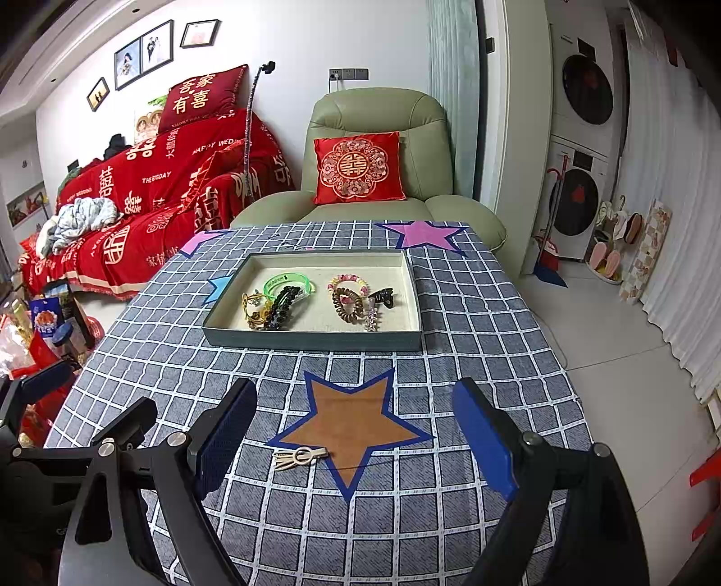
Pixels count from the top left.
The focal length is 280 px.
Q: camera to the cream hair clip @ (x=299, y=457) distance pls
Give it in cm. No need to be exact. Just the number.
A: 24
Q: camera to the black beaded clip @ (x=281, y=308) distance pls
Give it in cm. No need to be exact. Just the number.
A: 38
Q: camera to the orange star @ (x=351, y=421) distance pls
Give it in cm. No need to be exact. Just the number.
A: 27
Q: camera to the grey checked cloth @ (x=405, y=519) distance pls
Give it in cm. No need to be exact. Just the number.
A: 19
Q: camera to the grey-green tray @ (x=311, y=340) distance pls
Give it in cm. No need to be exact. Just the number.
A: 34
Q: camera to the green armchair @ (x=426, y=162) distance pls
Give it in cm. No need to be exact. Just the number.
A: 119
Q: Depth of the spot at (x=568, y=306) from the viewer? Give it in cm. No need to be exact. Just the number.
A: 126
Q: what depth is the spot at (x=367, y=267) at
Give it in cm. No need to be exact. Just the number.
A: 50
